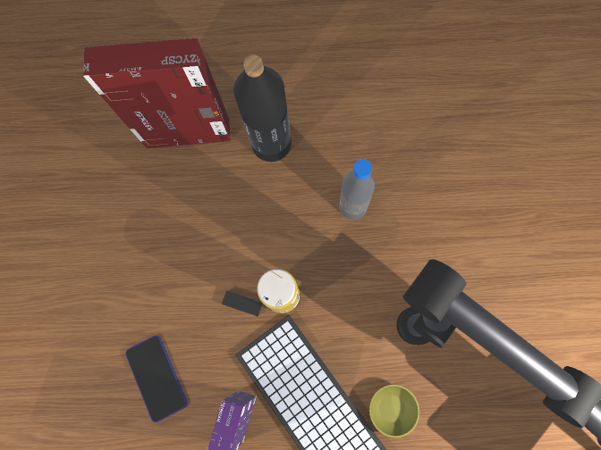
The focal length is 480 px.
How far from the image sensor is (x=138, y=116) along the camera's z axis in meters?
0.923

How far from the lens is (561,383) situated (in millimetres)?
638

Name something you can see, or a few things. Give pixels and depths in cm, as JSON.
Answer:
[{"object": "bottle", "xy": [357, 190], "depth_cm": 85.4}, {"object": "jar", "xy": [278, 290], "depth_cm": 83.1}, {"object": "phone", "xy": [156, 379], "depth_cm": 94.2}, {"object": "bowl", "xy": [394, 411], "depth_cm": 91.5}]

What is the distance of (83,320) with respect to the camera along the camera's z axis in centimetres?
98.2

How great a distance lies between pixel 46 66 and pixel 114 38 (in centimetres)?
16.7

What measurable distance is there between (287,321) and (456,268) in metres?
0.361

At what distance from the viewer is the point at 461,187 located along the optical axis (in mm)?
1021

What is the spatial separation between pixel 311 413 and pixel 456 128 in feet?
2.201

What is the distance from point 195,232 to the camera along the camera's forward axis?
1018 mm

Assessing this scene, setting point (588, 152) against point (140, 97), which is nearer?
point (140, 97)

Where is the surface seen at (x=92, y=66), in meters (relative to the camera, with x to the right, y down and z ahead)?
(-0.335, -0.256, 0.784)

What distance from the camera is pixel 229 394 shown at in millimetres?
938

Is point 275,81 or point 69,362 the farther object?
point 69,362

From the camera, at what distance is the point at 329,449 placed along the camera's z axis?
894 millimetres

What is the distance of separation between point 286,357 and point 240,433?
0.168 meters

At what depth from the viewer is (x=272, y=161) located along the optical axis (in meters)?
1.046

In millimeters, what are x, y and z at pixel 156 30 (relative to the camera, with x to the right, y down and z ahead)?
(-339, -457, 1138)

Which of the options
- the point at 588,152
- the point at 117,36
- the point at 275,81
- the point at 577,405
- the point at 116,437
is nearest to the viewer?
the point at 577,405
